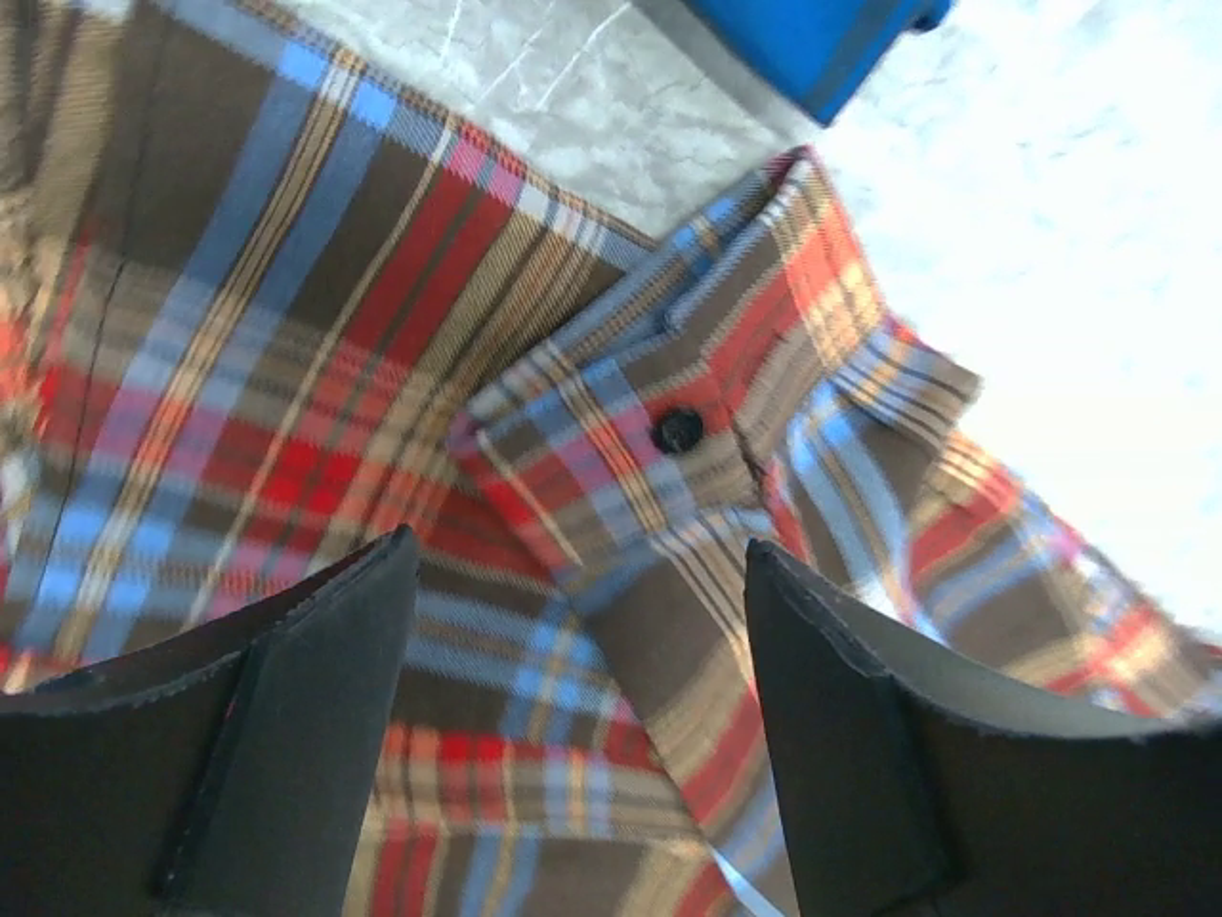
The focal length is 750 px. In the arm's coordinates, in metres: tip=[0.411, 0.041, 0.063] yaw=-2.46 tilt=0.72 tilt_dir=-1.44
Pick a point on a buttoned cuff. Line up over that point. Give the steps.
Buttoned cuff: pixel (676, 430)
Spot straight below the gripper: (530, 506)
Gap right in the image ≈ 0.032 m
Gap up in the image ≈ 0.018 m
Image right, in the arm's axes = (cos(yaw), sin(yaw)) = (cos(-2.46), sin(-2.46)) = (-0.777, -0.630)
Image up, in the arm's axes = (-sin(yaw), cos(yaw)) = (0.630, -0.777)
Move = gap right × image right + gap up × image up = 0.032 × (-0.777, -0.630) + 0.018 × (0.630, -0.777) = (-0.014, -0.034) m
Goal = tip + move = (0.411, 0.041) + (-0.014, -0.034) = (0.397, 0.007) m
Distance to move = √((-0.014)² + (-0.034)²) = 0.037 m
Lined up to begin with (within 0.02 m)? 0.037 ≥ 0.02, so no
